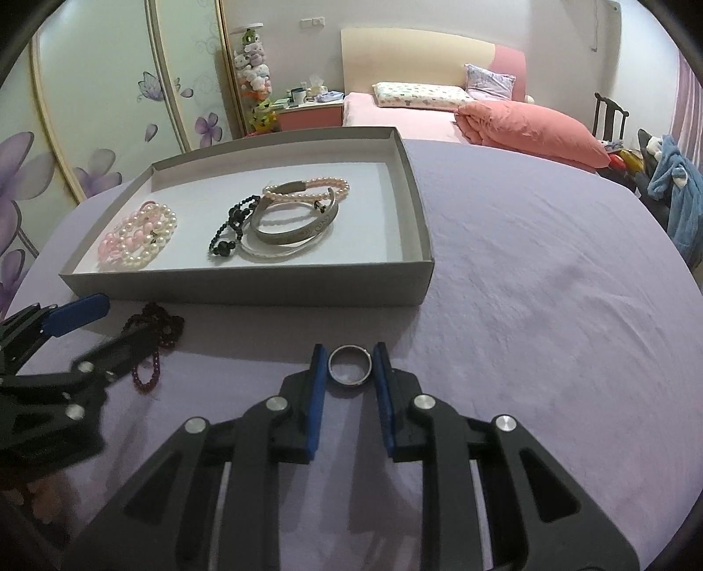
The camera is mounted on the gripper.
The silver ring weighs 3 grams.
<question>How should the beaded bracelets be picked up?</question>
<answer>Grip them gently and lift slowly so the strings don't snag or break.</answer>
<question>the spot at (348, 323) further than 10 centimeters from cam
True or false?</question>
<answer>True</answer>
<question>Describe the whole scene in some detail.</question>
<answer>A black gripper with blue pads is at a table covered in a pale purple cloth, with a small silver ring between its fingers. Behind it, a shallow grey box with a white inside holds bracelets and beaded jewellery, and a dark red beaded piece lies on the cloth outside it. In the background is a bedroom with a pink bed, a nightstand and panels decorated with purple flowers.</answer>
<question>I want to know how far the grey tray seen at (246, 290) is from the purple cloth seen at (527, 286). Tell me briefly.</question>
<answer>Somewhere around 17.2 centimeters.</answer>
<question>How far away from the viewer does the spot at (478, 179) sit? Tell me briefly.</question>
<answer>Around 23.6 centimeters.</answer>
<question>Estimate the real-world distance between the spot at (223, 98) and the spot at (348, 323). Tell me briefly.</question>
<answer>Close to 215.6 centimeters.</answer>
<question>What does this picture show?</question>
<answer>It shows a gripper with a small silver ring between its fingers, in front of a box of jewellery on a cloth-covered table in a bedroom.</answer>
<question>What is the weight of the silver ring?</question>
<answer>3 grams</answer>
